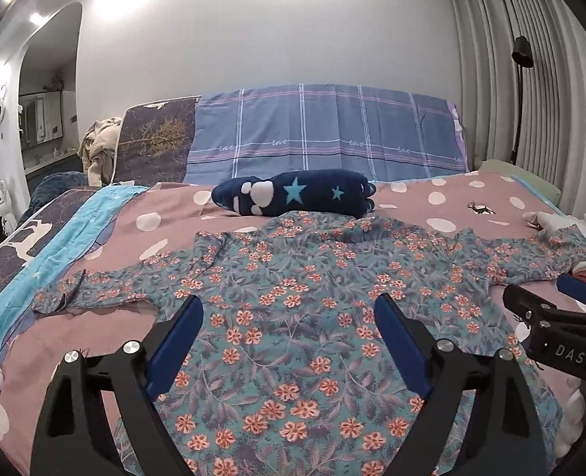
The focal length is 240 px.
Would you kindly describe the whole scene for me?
A long-sleeved, teal floral garment is laid out on a bed with a pink sheet that has pale spots. A dark blue bolster with star shapes lies behind it, and a blue plaid cloth hangs at the head of the bed. Dark gripper parts reach in from the bottom, and grey curtains hang at the right.

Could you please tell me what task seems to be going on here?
Spreading out or folding a garment

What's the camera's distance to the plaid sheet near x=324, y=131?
I'd estimate 103.0 cm.

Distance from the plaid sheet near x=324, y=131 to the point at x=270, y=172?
The distance is about 32.5 cm.

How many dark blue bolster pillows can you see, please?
One bolster pillow

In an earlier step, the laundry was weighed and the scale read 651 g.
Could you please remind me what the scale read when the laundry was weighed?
The scale read 651 g.

